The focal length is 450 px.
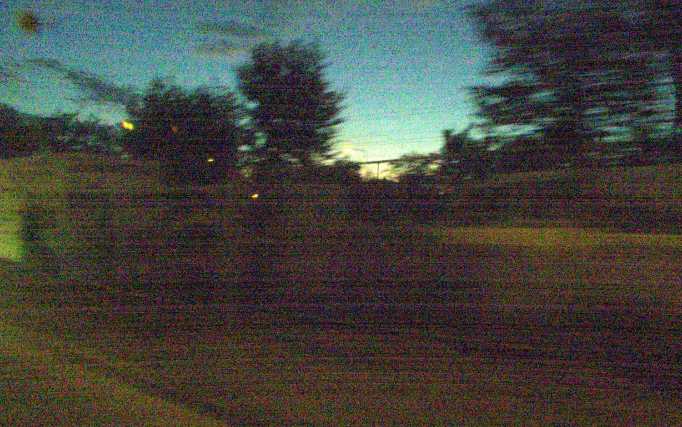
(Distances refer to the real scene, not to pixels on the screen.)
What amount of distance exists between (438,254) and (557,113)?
1049cm

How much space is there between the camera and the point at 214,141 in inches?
899

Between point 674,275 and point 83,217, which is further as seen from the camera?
point 83,217

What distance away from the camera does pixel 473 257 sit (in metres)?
4.79

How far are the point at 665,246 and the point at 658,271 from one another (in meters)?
0.22

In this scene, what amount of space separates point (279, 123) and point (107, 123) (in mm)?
20030

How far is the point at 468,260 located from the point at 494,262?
1.95 feet

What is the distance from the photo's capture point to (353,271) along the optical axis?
5.39 meters

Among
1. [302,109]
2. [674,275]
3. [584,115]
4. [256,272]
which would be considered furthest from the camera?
[302,109]

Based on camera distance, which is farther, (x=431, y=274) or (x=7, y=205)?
(x=7, y=205)

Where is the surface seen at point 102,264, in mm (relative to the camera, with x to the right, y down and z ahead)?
(-4365, 898, 8491)

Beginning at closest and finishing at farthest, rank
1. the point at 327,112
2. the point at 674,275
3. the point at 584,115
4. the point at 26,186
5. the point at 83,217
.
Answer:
the point at 674,275
the point at 83,217
the point at 26,186
the point at 584,115
the point at 327,112

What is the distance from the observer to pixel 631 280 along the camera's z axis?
3.84 metres

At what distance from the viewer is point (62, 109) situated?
3373 cm

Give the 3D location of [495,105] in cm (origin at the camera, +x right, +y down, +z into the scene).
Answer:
(542, -362, 1521)

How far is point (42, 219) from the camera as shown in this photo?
11530 mm

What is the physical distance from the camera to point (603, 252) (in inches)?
160

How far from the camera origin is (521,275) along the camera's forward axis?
4.50 metres

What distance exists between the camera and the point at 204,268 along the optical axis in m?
7.14

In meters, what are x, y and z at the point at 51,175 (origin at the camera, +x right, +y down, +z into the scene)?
(-7.07, -0.89, 11.35)

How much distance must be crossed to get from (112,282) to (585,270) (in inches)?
291

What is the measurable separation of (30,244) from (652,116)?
721 inches

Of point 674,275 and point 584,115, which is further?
point 584,115
